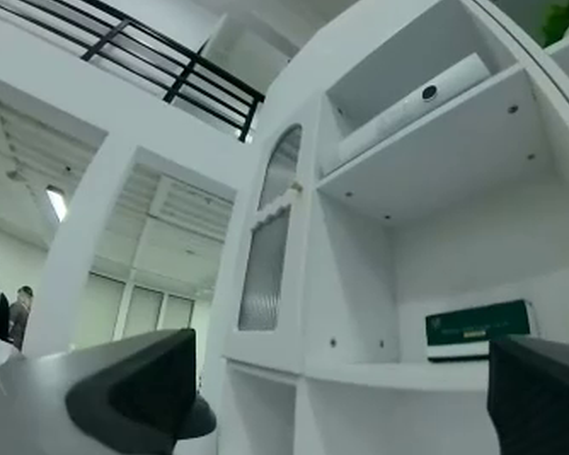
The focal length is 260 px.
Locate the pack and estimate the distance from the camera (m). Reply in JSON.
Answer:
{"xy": [481, 328], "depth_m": 0.276}

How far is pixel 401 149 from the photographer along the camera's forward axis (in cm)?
34.9

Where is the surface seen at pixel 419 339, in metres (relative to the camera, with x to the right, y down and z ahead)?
(0.251, 0.223, 0.429)

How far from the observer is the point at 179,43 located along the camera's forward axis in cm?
227.0

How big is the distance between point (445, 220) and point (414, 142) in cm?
22.2

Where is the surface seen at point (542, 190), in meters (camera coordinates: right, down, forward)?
(0.433, -0.060, 0.298)

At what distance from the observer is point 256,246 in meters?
0.606

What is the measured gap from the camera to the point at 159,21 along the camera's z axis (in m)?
2.317

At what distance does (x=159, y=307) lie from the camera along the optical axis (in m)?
6.096

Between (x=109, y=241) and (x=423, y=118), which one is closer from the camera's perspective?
(x=423, y=118)

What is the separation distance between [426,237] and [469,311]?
218mm

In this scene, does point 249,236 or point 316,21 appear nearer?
point 249,236

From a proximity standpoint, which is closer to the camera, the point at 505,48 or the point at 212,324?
the point at 505,48

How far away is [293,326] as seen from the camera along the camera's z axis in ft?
1.236

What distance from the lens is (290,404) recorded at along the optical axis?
571 mm

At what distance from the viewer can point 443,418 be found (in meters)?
0.333

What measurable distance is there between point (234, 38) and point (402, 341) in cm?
393.3

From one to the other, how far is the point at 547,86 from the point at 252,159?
6.093ft
